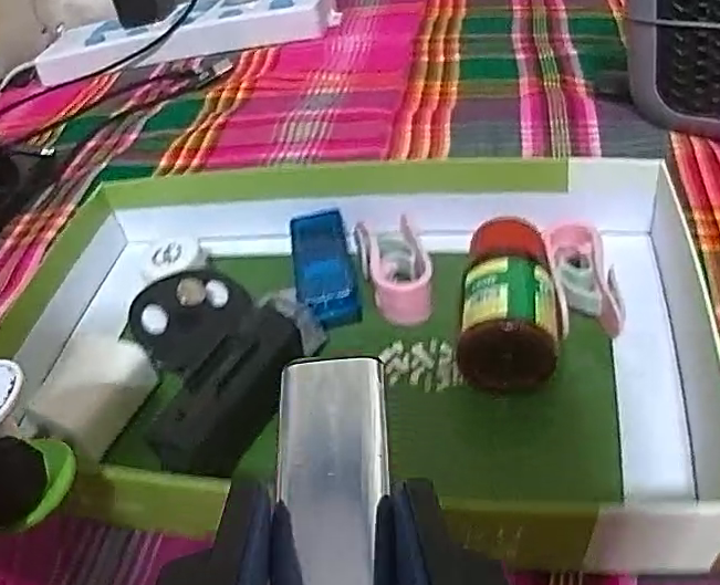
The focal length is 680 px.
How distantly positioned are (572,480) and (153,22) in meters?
0.481

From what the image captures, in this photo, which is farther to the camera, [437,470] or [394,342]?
[394,342]

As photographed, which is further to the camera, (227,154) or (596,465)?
(227,154)

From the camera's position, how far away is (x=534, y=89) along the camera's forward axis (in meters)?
0.367

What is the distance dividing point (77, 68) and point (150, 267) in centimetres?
34.0

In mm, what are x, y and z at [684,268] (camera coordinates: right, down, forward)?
(107, -9, 207)

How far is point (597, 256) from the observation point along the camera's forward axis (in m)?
0.228

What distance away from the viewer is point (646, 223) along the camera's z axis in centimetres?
25.5

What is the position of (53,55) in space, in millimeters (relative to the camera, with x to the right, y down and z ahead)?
(-256, -204, 511)

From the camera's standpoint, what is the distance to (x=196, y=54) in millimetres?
495

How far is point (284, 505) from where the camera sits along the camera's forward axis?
0.118 meters

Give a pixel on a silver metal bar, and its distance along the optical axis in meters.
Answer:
(331,471), 0.123 meters

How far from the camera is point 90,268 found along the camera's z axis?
28.2 centimetres

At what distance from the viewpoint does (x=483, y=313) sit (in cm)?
19.9

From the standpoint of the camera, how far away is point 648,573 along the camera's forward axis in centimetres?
16.0

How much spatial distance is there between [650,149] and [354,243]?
0.153 meters

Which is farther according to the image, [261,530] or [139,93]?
[139,93]

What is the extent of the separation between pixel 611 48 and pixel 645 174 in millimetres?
211
